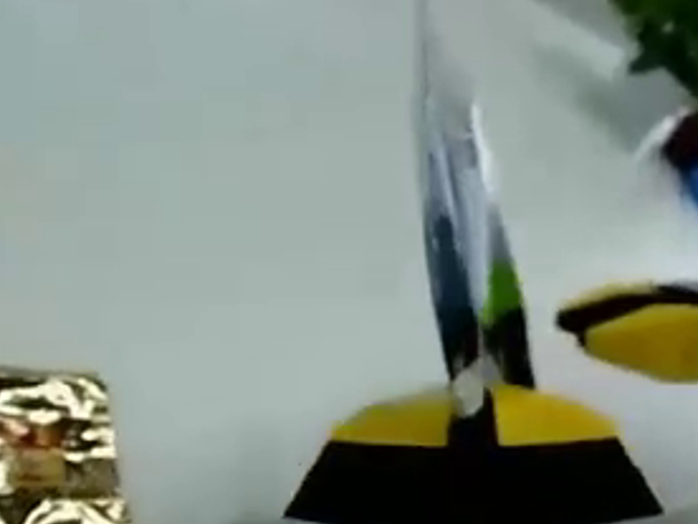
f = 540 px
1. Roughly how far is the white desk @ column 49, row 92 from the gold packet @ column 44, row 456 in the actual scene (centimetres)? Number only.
18.0
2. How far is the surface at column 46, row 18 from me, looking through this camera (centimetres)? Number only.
26.6
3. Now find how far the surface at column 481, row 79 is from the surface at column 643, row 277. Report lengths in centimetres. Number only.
28.4
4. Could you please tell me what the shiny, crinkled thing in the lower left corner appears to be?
It appears to be a gold foil packet or wrapper, only partly in view.
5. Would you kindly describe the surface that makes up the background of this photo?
It is a plain, smooth surface in a pale grey or off-white colour.
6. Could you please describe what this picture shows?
A blurry close view shows a yellow and black piece at the bottom with a tall, shiny, reflective object rising above it, another yellow and black piece at the right, a gold foil item at the lower left, and partly visible green, dark red and blue things at the upper right, all against a pale grey surface.
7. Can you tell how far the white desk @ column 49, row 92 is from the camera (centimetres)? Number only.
24.0
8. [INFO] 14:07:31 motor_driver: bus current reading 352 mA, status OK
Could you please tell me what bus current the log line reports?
The log line reports a bus current of 352 mA.
